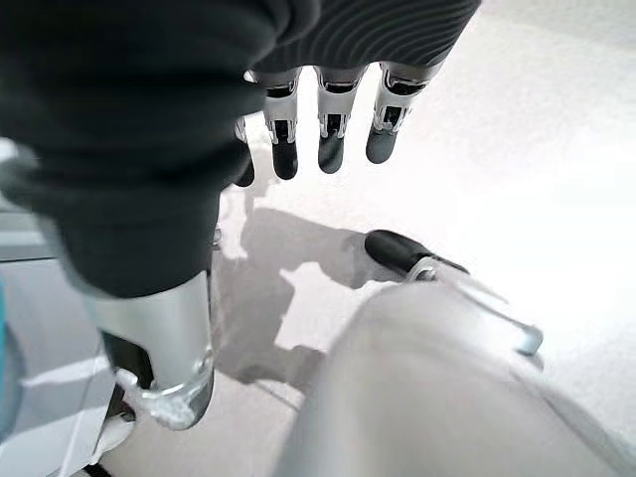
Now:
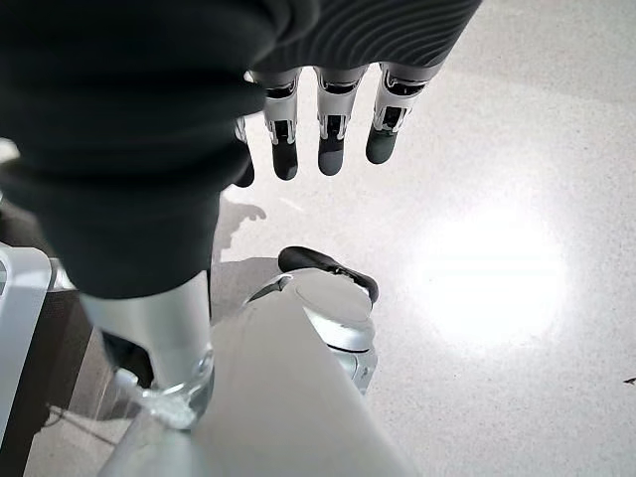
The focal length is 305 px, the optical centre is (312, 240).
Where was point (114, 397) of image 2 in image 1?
hidden
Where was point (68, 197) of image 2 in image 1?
on the gripper
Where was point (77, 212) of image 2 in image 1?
on the gripper
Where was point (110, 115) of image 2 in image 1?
on the gripper
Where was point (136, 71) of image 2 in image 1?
on the gripper
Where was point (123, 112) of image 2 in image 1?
on the gripper
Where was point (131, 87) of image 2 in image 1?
on the gripper
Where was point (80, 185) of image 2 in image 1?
on the gripper
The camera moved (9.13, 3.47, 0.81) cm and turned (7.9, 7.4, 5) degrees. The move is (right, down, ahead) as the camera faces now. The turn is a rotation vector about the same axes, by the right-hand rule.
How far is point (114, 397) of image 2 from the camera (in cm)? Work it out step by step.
In image 1: hidden, so can't triangulate
Depth ≈ 70.6 cm
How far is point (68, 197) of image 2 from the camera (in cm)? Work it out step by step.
In image 1: it moves with the camera, so can't triangulate
Depth ≈ 4.8 cm
